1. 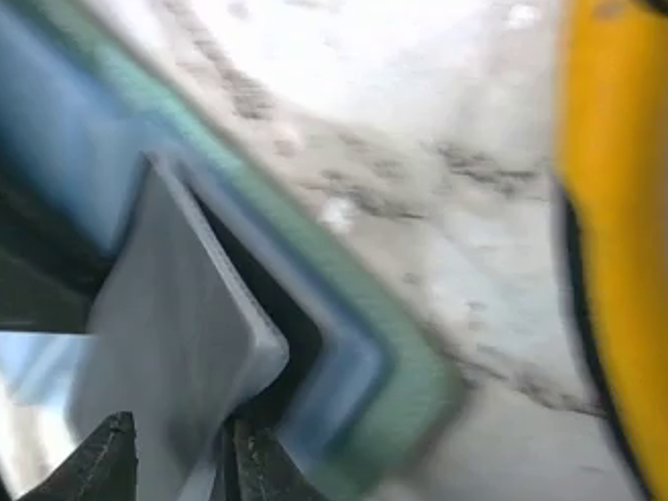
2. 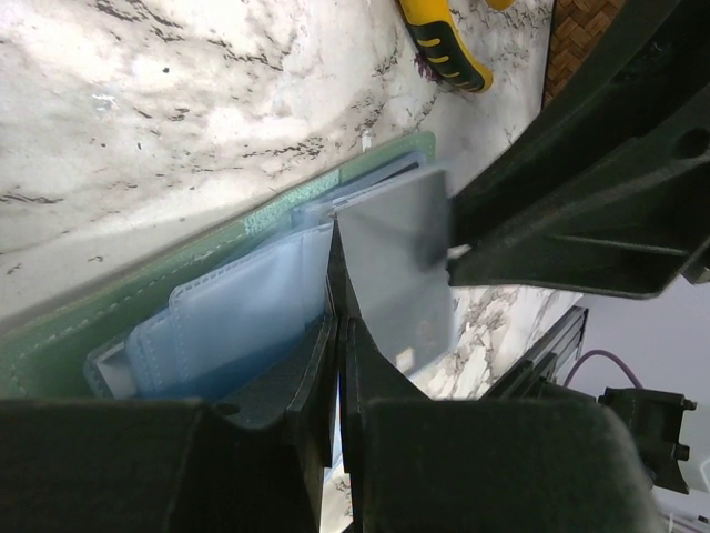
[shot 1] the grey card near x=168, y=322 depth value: 159 millimeters
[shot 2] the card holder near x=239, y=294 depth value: 114 millimeters
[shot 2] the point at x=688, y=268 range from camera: 158 millimeters
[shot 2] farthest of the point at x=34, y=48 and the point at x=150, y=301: the point at x=150, y=301
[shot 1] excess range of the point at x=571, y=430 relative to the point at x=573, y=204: 22 millimeters
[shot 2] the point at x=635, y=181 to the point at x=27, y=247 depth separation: 49 millimeters
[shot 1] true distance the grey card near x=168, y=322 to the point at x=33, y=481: 117 millimeters
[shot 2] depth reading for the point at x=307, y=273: 132 millimeters
